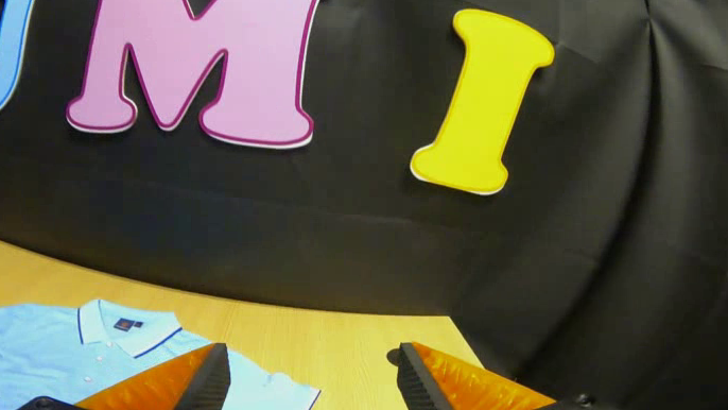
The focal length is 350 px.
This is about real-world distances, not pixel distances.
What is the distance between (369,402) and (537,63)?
2.017ft

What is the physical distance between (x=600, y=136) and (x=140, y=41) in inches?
29.89

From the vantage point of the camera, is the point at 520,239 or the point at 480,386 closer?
the point at 480,386

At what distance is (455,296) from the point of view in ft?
2.039

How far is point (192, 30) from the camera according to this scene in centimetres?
34.5

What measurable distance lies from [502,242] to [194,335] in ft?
1.766

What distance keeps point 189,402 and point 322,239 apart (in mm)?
432

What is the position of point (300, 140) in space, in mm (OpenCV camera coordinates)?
(-82, -96, 436)

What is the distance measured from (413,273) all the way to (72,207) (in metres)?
0.607

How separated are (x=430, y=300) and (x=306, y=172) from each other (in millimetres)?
364

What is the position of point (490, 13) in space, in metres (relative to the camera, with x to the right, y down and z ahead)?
(0.206, -0.322, 0.416)

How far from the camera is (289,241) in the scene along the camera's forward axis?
511 millimetres

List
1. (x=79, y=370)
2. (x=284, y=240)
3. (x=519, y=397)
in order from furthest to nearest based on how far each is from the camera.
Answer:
(x=284, y=240) > (x=79, y=370) > (x=519, y=397)

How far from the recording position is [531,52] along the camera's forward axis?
446 mm

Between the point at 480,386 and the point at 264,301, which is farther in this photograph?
the point at 264,301

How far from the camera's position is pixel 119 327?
39.1 cm

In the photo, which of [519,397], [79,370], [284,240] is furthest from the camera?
[284,240]

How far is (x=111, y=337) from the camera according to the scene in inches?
14.38

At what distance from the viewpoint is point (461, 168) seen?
498mm

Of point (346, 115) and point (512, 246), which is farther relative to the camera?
point (512, 246)

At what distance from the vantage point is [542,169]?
0.523 metres

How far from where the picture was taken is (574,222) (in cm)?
55.8

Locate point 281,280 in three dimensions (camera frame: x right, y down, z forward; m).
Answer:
(-0.137, 0.148, 0.555)
